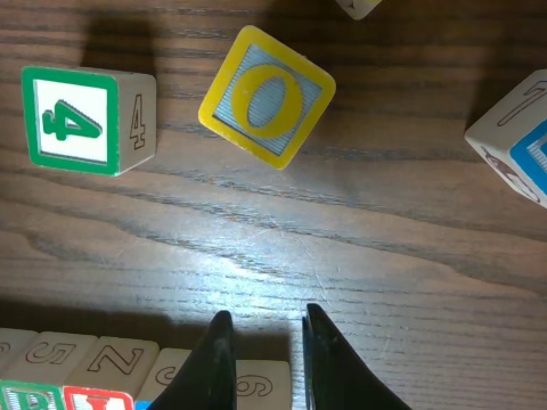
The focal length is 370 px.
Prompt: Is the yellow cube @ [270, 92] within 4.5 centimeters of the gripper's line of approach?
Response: nope

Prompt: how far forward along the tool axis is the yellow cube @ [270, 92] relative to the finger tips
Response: Something like 1.3 inches.

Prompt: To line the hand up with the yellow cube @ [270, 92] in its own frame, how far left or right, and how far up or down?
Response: Go 0.1 inches to the right and 2.2 inches up.

